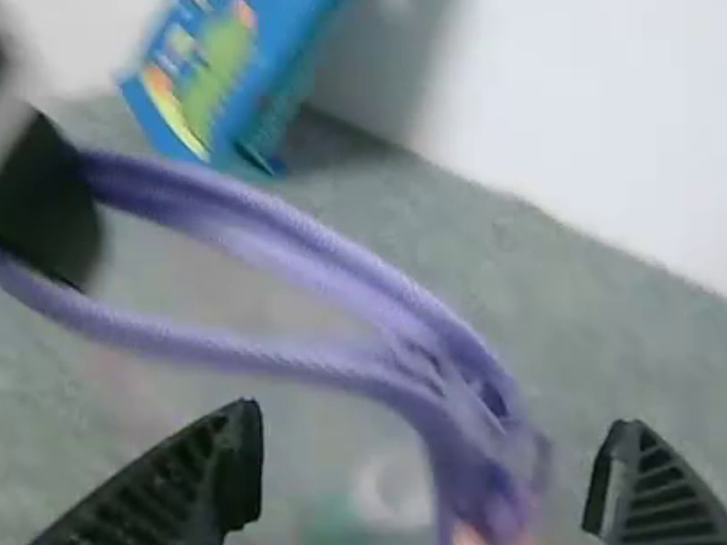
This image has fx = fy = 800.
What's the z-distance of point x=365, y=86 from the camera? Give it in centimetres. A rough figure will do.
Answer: 67 centimetres
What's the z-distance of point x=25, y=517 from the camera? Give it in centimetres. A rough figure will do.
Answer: 33 centimetres
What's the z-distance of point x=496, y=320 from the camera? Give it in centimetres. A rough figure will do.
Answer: 47 centimetres
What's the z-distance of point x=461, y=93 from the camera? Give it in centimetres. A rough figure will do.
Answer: 61 centimetres
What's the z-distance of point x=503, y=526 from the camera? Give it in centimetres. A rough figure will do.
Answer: 16 centimetres
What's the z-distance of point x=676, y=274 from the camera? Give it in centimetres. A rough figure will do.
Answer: 52 centimetres
